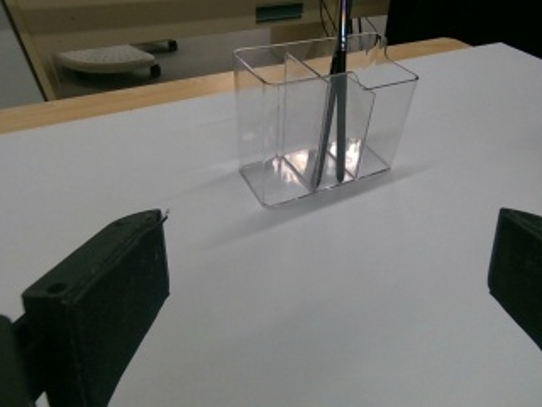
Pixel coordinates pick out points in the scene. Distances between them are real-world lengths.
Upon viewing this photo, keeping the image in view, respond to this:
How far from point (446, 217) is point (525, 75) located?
36.7 centimetres

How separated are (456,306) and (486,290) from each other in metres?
0.027

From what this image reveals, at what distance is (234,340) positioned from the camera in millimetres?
204

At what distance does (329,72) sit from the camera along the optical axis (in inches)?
11.20

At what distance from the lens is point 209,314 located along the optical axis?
0.706 ft

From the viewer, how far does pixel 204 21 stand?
1384mm

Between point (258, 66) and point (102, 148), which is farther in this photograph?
point (102, 148)

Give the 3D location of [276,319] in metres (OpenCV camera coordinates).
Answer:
(0.004, 0.067, 0.213)

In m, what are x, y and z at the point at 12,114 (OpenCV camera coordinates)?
(-0.280, -0.097, 0.409)

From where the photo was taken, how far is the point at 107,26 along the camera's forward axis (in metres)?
1.252

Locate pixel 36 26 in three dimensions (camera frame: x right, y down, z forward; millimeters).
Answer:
(-728, -552, 1168)

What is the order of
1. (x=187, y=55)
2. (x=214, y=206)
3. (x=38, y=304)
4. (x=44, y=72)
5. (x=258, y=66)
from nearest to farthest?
(x=38, y=304) < (x=258, y=66) < (x=214, y=206) < (x=44, y=72) < (x=187, y=55)

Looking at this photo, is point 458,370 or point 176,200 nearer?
point 458,370

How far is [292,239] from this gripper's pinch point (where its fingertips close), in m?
0.149

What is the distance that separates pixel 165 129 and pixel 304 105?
0.586ft

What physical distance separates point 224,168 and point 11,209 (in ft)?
0.524

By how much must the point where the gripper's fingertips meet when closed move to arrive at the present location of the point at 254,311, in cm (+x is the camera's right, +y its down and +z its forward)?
(-2.5, 5.7, 10.6)

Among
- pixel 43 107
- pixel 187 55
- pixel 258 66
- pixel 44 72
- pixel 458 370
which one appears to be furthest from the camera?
pixel 187 55

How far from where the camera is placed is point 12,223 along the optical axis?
266 millimetres

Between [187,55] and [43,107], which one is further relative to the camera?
[187,55]

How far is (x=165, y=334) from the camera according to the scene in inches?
8.08

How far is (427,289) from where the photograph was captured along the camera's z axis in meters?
0.230

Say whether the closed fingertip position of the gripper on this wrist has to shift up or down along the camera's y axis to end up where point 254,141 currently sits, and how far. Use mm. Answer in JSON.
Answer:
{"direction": "up", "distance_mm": 50}

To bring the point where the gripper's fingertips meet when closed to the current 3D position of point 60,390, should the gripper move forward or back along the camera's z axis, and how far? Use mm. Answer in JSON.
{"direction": "back", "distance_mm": 49}

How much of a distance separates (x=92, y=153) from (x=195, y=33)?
123.3cm

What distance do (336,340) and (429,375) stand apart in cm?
5.2

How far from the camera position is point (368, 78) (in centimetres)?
31.0
